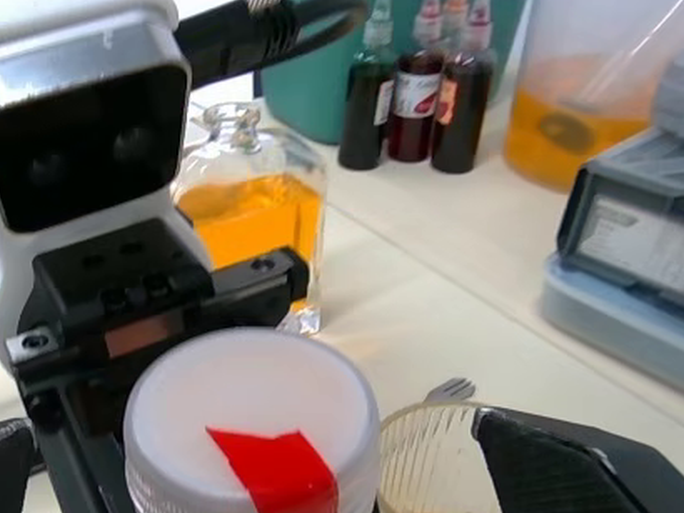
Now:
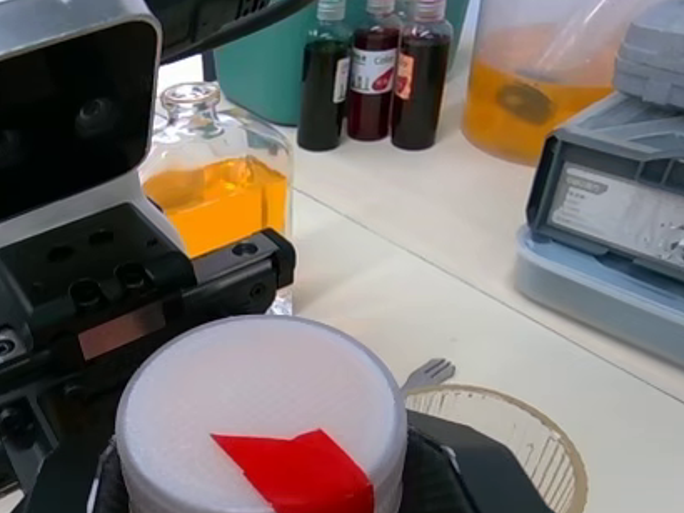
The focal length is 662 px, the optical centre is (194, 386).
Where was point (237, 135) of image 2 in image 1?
[275, 154]
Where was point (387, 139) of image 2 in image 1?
[427, 161]
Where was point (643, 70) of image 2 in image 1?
[679, 108]
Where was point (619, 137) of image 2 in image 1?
[651, 172]
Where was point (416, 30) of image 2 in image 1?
[460, 58]
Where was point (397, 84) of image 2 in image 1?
[439, 109]
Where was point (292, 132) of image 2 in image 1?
[333, 151]
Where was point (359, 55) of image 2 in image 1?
[403, 79]
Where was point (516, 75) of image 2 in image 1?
[558, 105]
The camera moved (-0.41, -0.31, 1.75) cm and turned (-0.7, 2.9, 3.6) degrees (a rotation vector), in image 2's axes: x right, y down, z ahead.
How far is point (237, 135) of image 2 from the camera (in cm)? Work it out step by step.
Same point in image 1: (275, 154)
Lens distortion: small
With the camera's turn undone = (275, 154) rotated by (0.7, -2.9, -3.6) degrees = (227, 142)
Shift in x = 227 − 237 = -10 px
Pixels from centre = 227 − 194 = 33 px
Depth = (focal length × move right − pixels from centre × move ahead) ÷ shift = (662 × (-0.41) − 33 × 1.75) ÷ (-10) = (-271.42 − 57.75) ÷ (-10) = -329.17 ÷ (-10) = 32.9 cm
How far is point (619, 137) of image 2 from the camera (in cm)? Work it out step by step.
Same point in image 1: (651, 172)
Lens distortion: small
With the camera's turn undone = (651, 172) rotated by (0.7, -2.9, -3.6) degrees = (591, 144)
Shift in x = 591 − 619 = -28 px
Pixels from centre = 591 − 194 = 397 px
Depth = (focal length × move right − pixels from centre × move ahead) ÷ shift = (662 × (-0.41) − 397 × 1.75) ÷ (-28) = (-271.42 − 694.75) ÷ (-28) = -966.17 ÷ (-28) = 34.5 cm
